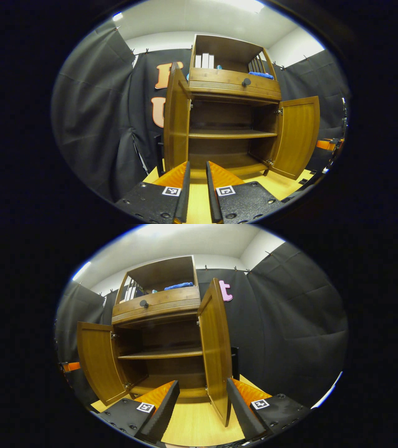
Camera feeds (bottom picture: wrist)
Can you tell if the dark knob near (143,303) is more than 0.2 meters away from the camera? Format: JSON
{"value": true}

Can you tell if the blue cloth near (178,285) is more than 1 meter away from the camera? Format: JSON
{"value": false}

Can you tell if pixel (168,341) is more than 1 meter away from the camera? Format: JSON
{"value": false}

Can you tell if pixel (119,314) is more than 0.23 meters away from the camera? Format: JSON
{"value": true}

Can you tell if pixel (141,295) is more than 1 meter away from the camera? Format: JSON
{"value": false}

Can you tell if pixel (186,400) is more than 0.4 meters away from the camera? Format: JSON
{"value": true}

